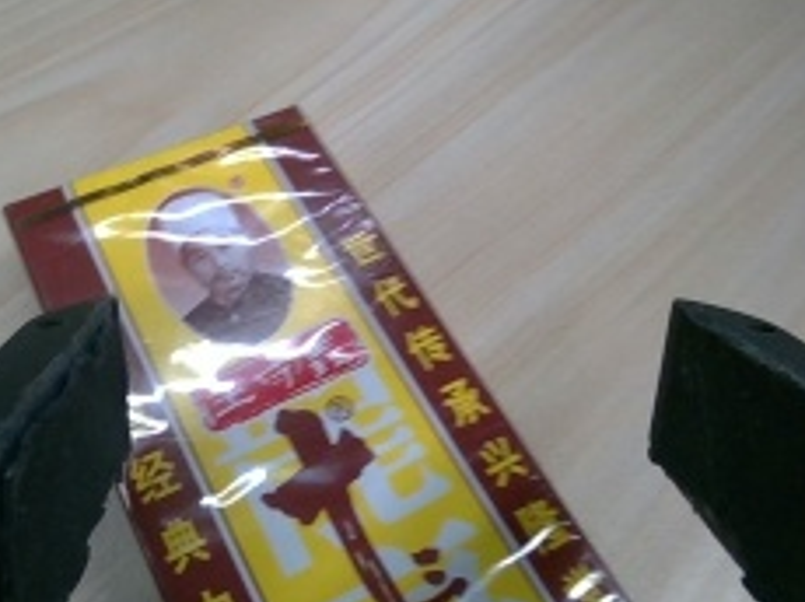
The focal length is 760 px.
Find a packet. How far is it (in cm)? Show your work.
Pixel: (383, 579)
Opposite edges: (160, 586), (479, 376)
Size in pixels = √((479 - 160)² + (586 - 376)²) = 382 px
Actual size ≈ 5.8 cm
Depth = focal length × actual size / size in pixels = 760 × 5.8 / 382 = 11.5 cm
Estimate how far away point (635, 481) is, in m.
0.14
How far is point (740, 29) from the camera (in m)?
0.21
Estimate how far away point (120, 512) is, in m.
0.13
